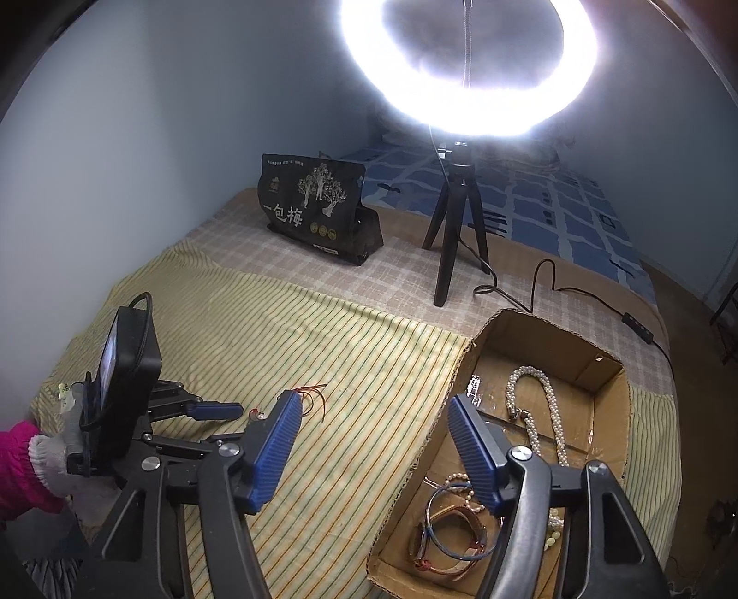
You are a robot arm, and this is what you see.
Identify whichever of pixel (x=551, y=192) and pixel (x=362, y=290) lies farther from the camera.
pixel (x=551, y=192)
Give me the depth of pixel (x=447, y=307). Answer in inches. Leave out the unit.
14
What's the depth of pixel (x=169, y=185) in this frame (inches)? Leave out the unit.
17
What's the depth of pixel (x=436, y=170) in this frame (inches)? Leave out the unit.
30
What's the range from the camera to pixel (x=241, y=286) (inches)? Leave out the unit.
15
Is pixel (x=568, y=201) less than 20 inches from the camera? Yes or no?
No.
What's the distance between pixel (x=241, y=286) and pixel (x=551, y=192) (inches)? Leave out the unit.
36
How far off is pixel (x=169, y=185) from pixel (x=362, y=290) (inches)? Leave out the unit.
19
